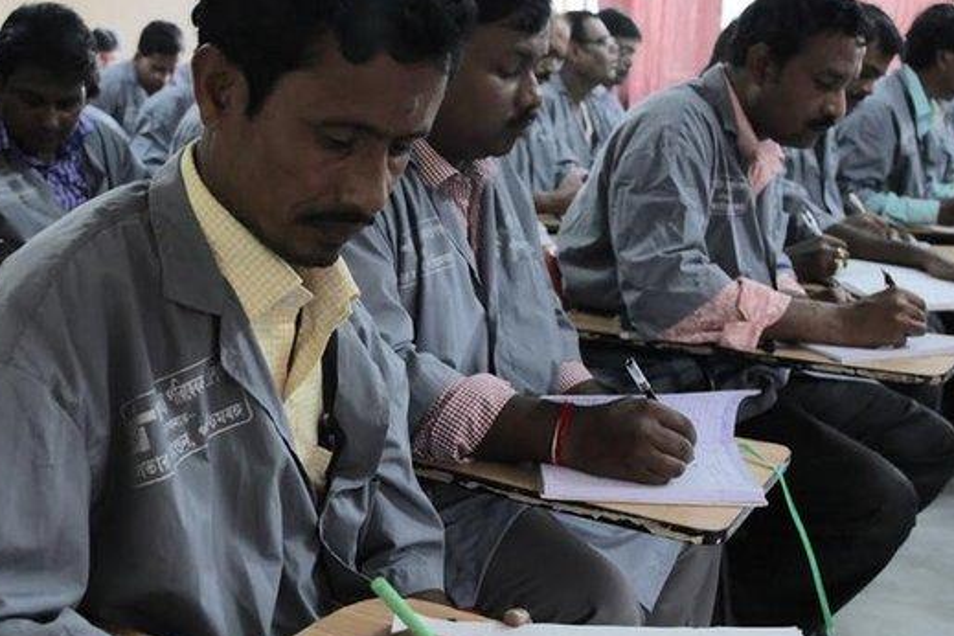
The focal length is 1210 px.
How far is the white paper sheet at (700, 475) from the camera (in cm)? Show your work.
Edges: (540, 485), (761, 486)
Real span ~ 29.5 cm
Apparent span = sqrt((761 - 540)**2 + (486 - 485)**2) = 221 px
Depth = focal length * real span / apparent span = 1210 * 29.5 / 221 = 161.5 cm
